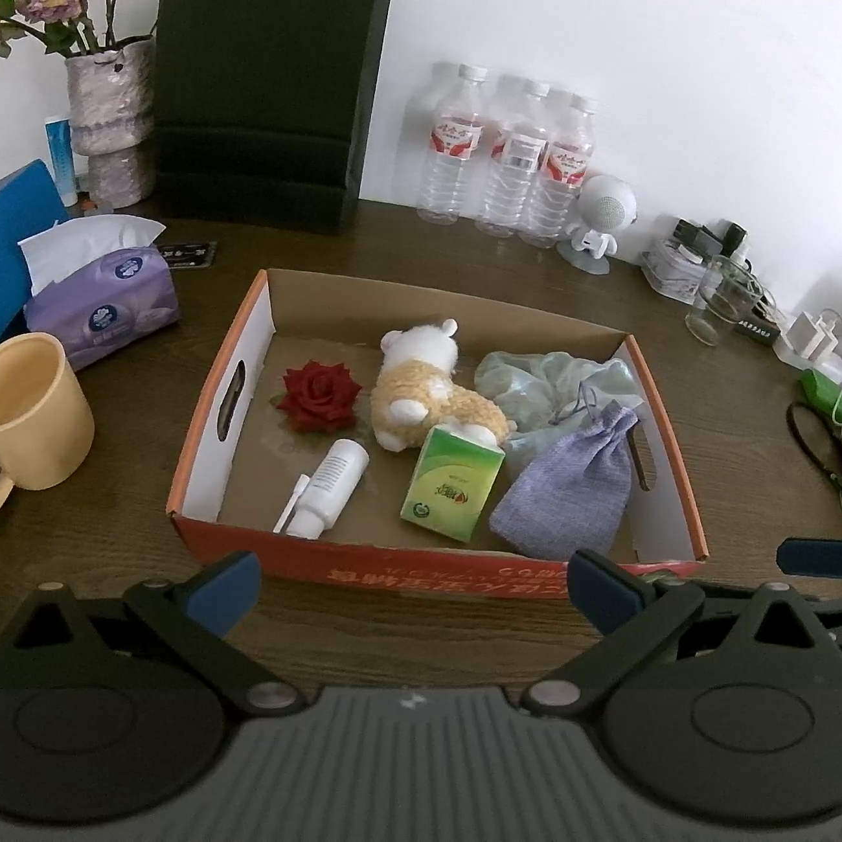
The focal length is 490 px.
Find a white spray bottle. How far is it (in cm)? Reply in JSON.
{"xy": [329, 483], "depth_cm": 30.6}
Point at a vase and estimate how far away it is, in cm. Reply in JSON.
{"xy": [109, 130], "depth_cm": 42.4}
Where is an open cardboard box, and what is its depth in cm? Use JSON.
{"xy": [348, 562], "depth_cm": 25.7}
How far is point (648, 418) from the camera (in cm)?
36.0
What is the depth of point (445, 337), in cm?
38.3
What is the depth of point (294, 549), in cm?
24.7
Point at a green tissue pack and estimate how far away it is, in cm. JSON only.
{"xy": [452, 493], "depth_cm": 30.8}
